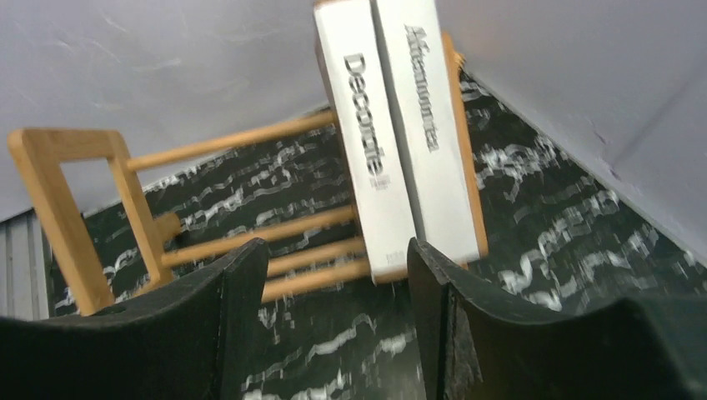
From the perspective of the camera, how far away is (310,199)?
0.513m

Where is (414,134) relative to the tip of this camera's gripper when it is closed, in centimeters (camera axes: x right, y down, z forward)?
(5.5, -7.1, 13.1)

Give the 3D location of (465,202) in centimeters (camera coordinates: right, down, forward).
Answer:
(9.1, -0.1, 29.6)

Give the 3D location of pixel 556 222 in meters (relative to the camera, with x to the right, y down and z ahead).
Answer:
(0.260, 0.025, 0.461)

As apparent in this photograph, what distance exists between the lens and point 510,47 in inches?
21.89

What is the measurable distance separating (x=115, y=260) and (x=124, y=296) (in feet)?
0.198

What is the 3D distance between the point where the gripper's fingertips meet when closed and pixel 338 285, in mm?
303

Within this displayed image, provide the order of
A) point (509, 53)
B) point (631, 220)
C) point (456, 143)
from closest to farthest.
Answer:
point (456, 143)
point (631, 220)
point (509, 53)

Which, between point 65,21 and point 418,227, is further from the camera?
point 65,21

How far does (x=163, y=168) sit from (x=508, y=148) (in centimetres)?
53.3

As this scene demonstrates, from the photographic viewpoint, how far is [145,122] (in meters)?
0.527

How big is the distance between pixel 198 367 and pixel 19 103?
53.0 centimetres

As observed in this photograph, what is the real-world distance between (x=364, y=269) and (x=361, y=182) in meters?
0.108

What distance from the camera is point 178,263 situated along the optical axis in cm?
43.3

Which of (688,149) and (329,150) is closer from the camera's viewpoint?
(688,149)

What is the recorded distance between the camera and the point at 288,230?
44.3cm

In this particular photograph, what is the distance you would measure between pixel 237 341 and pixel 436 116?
225mm

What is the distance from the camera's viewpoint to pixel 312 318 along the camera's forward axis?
1.382ft

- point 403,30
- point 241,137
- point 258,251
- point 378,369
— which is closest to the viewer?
point 258,251

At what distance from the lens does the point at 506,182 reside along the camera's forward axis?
50.1 cm

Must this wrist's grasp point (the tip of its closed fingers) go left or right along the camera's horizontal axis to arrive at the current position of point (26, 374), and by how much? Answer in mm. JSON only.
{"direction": "left", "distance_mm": 33}

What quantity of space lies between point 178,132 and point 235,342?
0.538 metres

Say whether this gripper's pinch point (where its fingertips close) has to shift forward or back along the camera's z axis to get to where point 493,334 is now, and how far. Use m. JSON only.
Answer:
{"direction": "back", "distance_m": 0.088}

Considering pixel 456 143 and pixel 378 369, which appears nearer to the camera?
pixel 456 143

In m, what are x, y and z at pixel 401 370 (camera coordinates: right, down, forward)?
(0.050, 0.177, 0.383)

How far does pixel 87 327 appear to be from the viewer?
51mm

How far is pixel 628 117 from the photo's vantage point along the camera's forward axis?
0.446 meters
